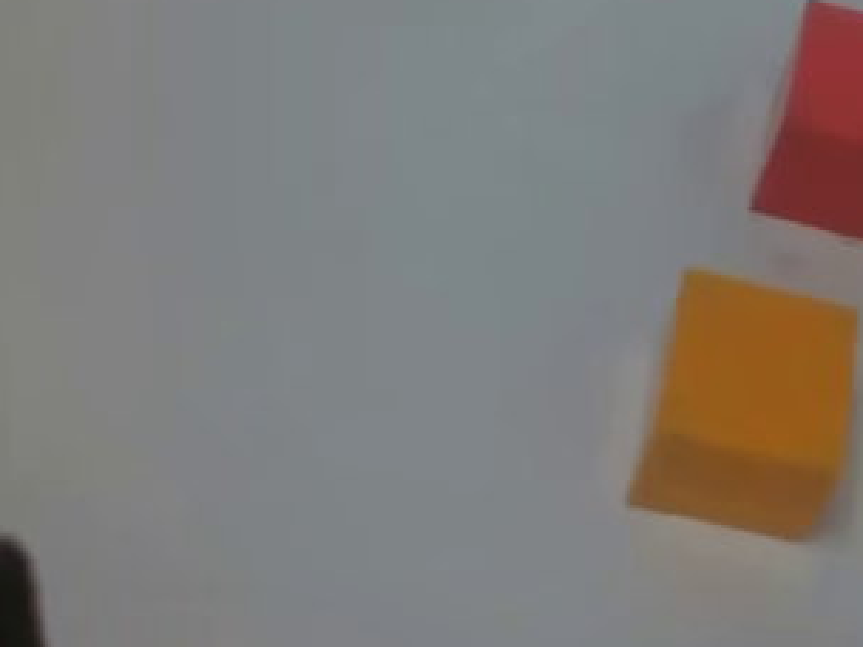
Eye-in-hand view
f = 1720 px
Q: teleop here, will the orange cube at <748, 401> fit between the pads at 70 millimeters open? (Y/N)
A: Y
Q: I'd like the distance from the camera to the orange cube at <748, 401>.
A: It's about 356 millimeters away.
